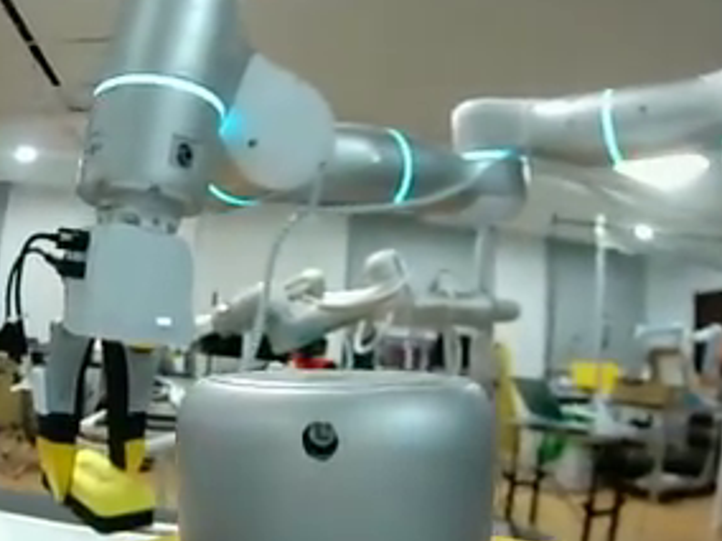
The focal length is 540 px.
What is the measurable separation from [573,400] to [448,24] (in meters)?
3.447

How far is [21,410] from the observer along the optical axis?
2.871 meters

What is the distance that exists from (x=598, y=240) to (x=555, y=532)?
112.26 inches

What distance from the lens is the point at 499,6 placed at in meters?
2.333

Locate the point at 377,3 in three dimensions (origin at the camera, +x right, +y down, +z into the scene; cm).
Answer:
(8.7, -132.0, 242.9)

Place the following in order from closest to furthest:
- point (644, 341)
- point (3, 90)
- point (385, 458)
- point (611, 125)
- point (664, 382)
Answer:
point (385, 458)
point (611, 125)
point (3, 90)
point (664, 382)
point (644, 341)

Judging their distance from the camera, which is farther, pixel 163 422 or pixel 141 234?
pixel 163 422

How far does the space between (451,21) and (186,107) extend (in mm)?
2546

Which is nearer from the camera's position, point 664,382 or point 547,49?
point 547,49

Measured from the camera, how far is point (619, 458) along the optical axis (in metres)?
3.290

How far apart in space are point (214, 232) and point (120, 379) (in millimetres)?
4564

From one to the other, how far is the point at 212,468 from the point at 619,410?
462.3cm

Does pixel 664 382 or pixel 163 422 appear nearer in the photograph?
pixel 163 422

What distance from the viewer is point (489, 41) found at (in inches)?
104.53

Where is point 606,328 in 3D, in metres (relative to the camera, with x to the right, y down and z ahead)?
(2.235, 0.502, 4.531)

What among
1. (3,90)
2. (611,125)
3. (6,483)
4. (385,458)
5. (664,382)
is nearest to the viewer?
(385,458)

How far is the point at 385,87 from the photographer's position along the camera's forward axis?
327.9 centimetres

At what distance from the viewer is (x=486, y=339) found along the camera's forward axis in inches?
86.62

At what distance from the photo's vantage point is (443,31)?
2.616 m

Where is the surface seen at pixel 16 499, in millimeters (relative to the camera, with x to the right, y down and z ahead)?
(-425, 275, 521)

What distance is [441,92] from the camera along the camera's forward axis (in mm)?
3262

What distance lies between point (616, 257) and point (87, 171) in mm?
5033

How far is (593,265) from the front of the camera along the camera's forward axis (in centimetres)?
465.6
